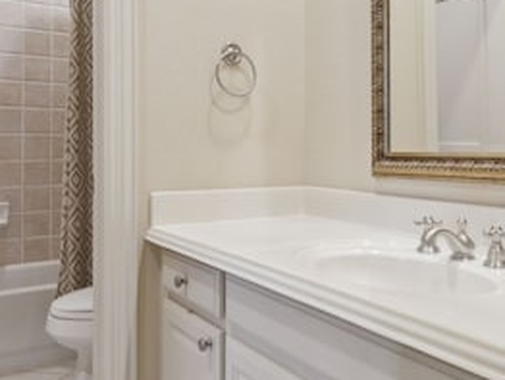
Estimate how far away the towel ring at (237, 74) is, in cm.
183.0
